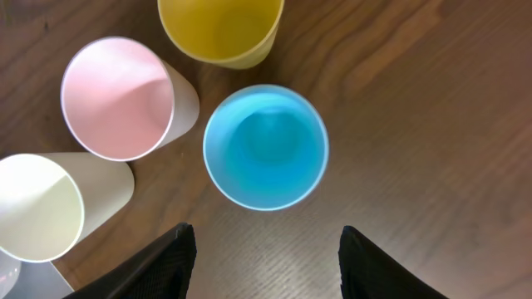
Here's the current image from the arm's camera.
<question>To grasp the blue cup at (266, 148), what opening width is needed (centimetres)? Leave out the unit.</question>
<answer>7.6</answer>
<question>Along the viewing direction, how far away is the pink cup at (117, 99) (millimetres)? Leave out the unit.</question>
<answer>211</answer>
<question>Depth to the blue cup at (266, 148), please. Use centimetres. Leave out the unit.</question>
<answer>24.4</answer>
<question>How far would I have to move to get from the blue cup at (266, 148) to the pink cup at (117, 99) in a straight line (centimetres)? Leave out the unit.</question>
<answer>12.8</answer>
